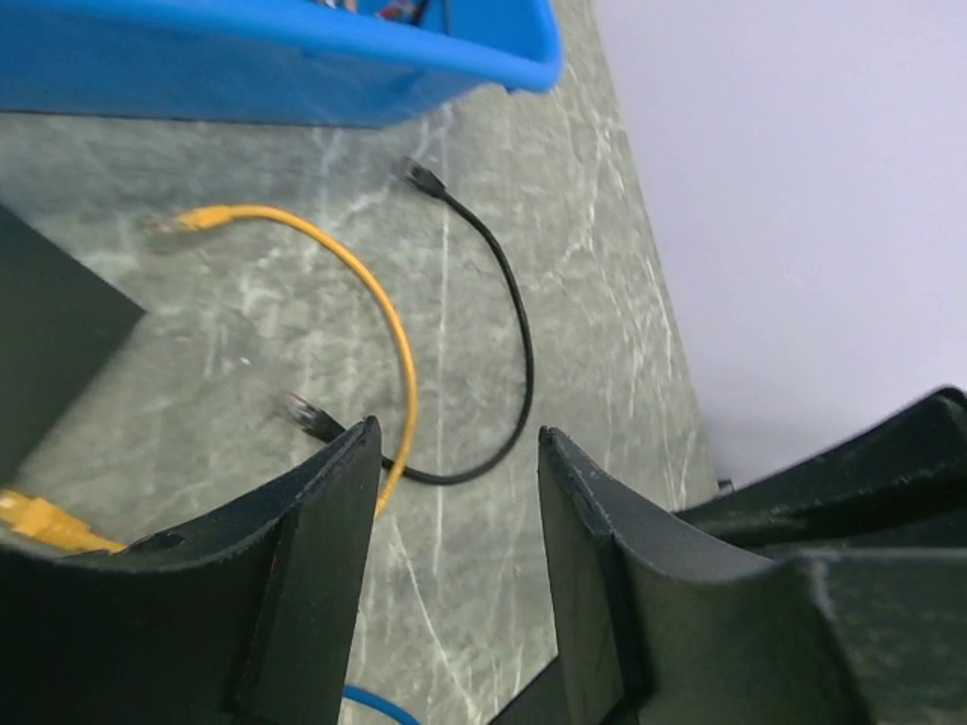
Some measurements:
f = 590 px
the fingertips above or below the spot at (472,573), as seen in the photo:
above
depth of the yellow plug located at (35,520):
0.21 m
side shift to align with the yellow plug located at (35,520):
0.16 m left
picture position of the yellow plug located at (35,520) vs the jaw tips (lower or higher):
lower
